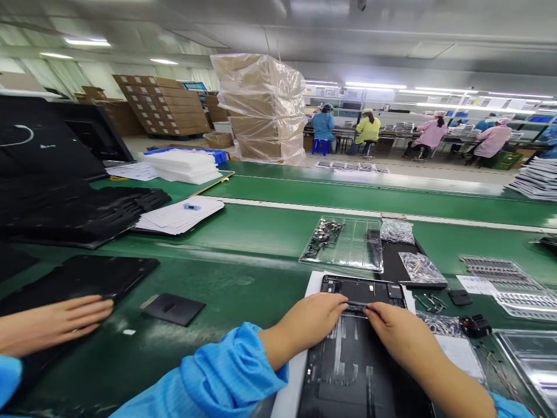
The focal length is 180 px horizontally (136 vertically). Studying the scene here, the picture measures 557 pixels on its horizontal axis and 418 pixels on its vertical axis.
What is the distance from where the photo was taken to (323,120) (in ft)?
10.640

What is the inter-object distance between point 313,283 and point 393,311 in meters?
0.172

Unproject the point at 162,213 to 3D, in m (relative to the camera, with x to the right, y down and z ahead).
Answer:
(-0.393, 0.020, 0.774)

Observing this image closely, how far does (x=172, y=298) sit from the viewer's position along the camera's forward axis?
18.21 inches

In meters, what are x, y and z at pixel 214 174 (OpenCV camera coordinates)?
(-0.313, -0.238, 1.060)

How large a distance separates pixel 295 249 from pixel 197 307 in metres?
0.268

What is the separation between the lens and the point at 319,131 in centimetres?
355.0

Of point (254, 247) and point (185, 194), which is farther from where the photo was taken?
point (185, 194)

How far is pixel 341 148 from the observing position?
445.4 centimetres

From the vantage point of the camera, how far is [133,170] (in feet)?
3.998

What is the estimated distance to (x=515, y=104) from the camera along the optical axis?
84.59 inches

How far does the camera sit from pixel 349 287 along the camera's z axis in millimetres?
351

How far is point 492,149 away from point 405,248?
4988 millimetres

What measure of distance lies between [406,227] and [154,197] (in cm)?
93.4

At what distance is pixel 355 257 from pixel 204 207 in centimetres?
60.2

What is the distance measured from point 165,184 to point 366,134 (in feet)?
12.284

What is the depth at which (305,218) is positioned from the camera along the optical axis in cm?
70.4

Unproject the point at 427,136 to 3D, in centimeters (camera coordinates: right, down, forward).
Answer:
(306.4, -203.9, 307.6)

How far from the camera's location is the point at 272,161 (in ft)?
4.500

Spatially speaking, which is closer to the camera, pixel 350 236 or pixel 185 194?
pixel 350 236
